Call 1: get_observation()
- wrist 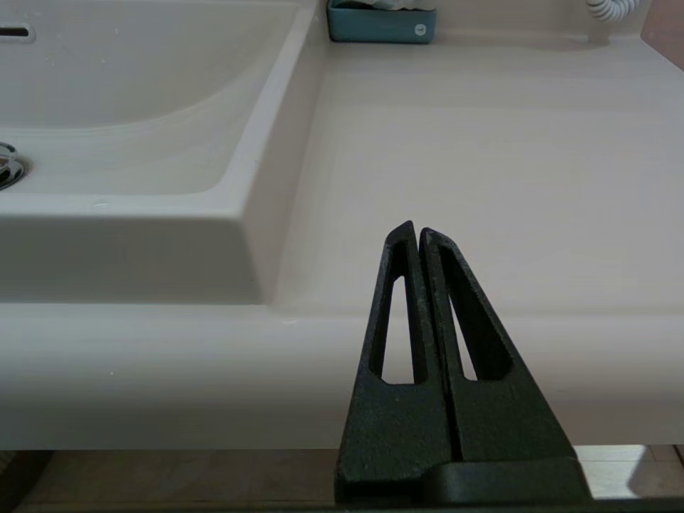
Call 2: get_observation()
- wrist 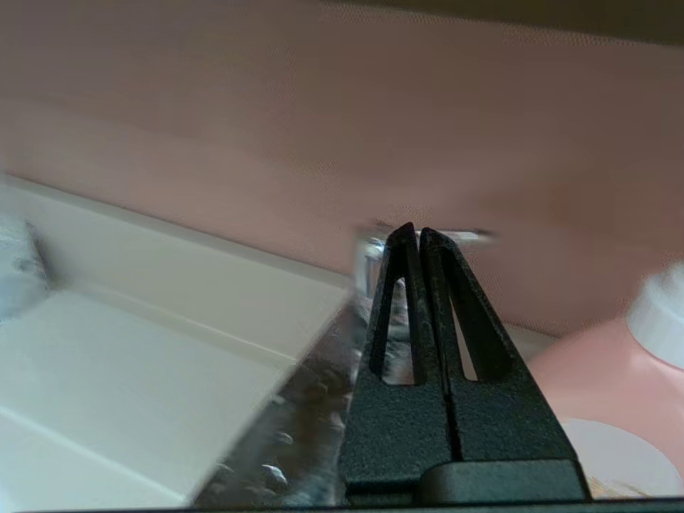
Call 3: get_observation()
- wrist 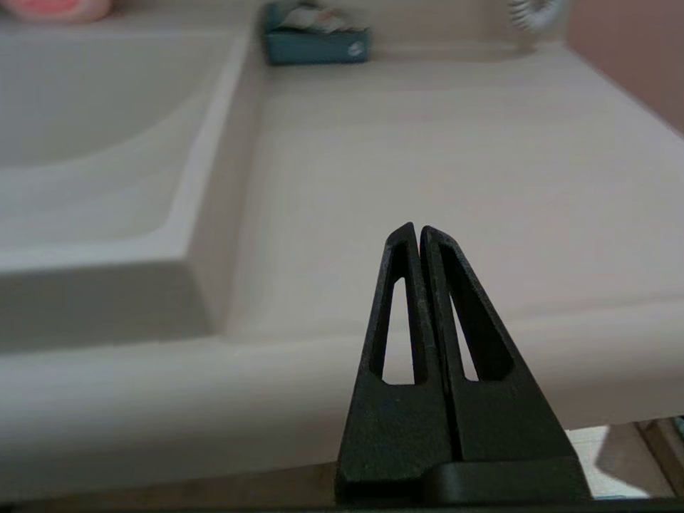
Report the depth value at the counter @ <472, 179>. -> 0.332 m
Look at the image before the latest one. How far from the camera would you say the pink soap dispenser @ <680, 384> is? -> 0.132 m
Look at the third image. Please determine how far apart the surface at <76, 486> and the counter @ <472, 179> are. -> 0.296 m
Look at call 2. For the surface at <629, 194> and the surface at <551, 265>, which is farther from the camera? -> the surface at <551, 265>
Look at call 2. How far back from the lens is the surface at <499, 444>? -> 0.065 m
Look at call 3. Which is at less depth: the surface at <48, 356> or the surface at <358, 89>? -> the surface at <48, 356>
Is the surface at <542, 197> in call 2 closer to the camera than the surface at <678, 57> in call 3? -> yes
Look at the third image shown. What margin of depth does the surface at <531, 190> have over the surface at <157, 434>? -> 0.105 m
